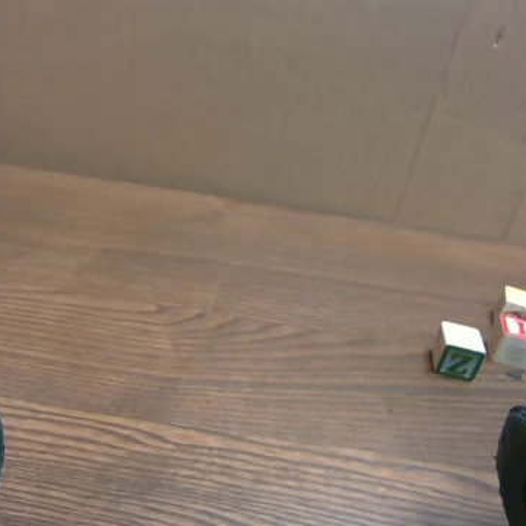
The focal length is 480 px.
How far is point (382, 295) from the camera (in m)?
0.466
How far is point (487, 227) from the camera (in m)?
0.612
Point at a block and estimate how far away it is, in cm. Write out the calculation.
Location: (460, 352)
Edge pixels: (453, 376), (465, 327)
Apparent size = √((465 − 453)² + (376 − 327)²) = 50 px
Real size ≈ 4.0 cm
Depth = focal length × real size / apparent size = 480 × 4.0 / 50 = 38.4 cm
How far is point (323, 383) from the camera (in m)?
0.350
